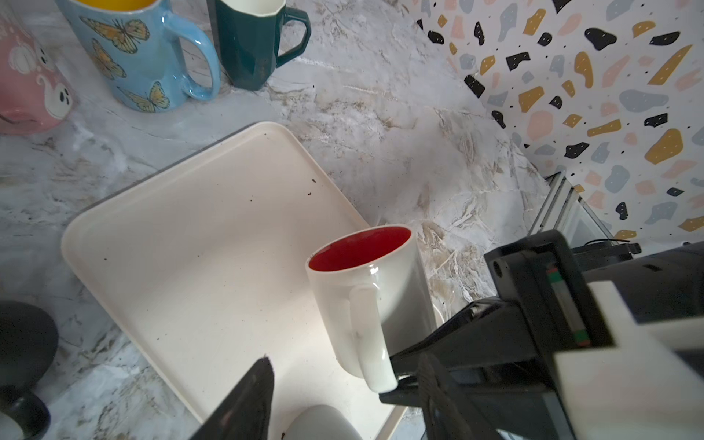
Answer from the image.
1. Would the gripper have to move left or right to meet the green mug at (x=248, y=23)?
Left.
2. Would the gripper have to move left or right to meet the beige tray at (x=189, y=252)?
Left.
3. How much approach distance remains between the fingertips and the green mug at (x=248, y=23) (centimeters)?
26.9 cm.
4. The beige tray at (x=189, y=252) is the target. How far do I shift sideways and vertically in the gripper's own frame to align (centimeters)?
Left by 17.2 cm and down by 5.4 cm.
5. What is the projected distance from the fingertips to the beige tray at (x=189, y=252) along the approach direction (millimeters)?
175 mm.
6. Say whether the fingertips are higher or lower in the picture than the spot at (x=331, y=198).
Lower.
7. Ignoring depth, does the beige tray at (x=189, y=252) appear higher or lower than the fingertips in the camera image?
Higher.
